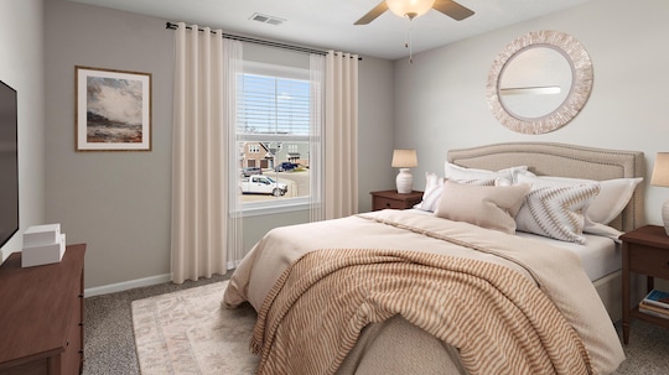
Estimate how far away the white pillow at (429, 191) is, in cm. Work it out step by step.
Edges: (436, 174), (423, 211)
True size ≈ 35.0 cm
Apparent size = √((436 - 423)² + (211 - 174)²) = 39 px
Focal length ≈ 380 px
Depth = focal length · true size / apparent size = 380 · 35.0 / 39 = 341.0 cm
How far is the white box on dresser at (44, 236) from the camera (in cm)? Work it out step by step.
Edges: (22, 237), (61, 232)
True size ≈ 18.9 cm
Apparent size = √((61 - 22)² + (237 - 232)²) = 39 px
Depth = focal length · true size / apparent size = 380 · 18.9 / 39 = 184.2 cm
